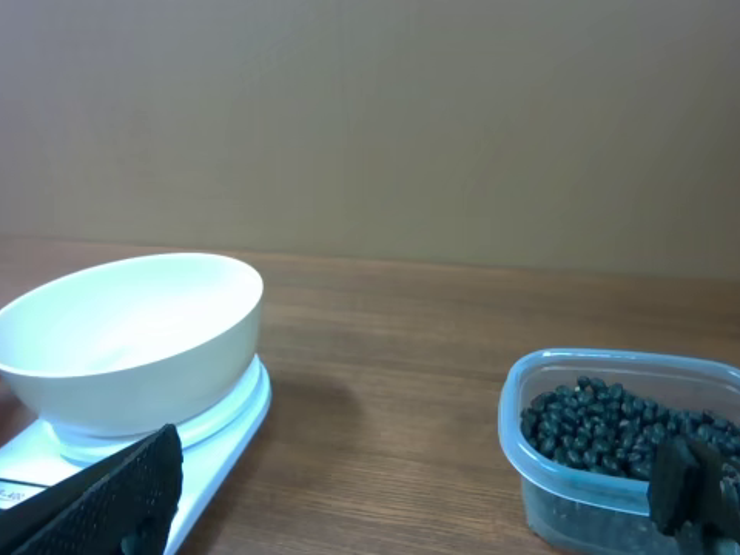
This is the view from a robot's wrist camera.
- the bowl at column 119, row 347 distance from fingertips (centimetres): 37.8
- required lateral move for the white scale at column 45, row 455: left
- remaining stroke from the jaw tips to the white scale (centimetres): 16.6
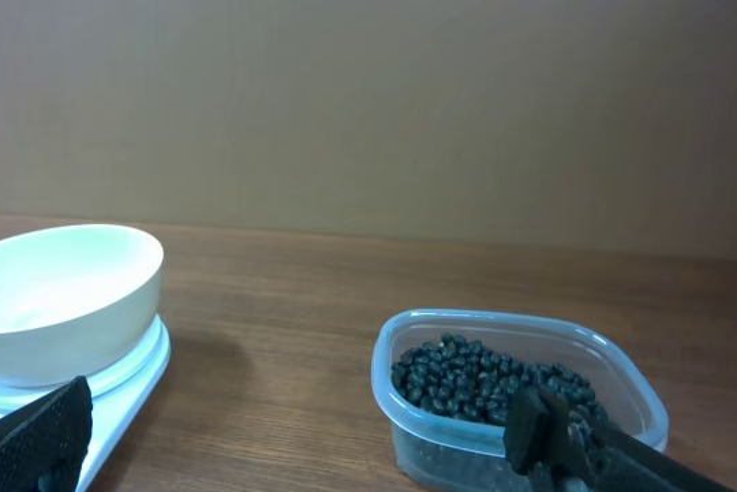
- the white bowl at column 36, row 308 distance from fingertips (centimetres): 37.8
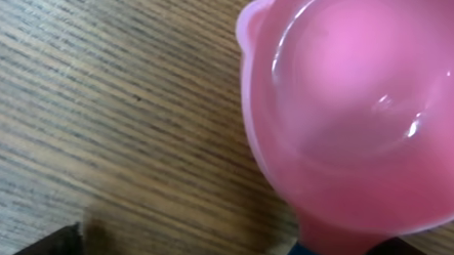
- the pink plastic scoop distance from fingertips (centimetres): 7.5
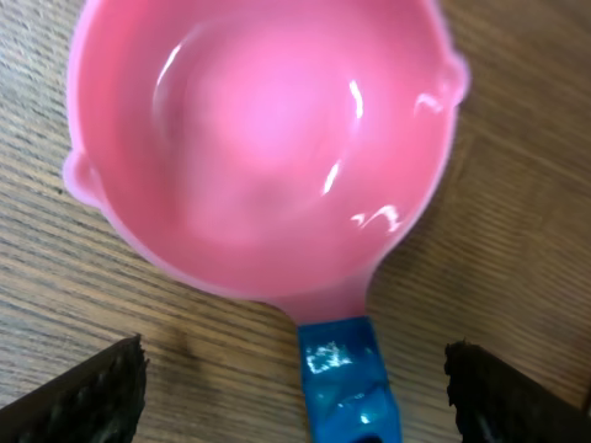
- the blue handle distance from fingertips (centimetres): 1.7
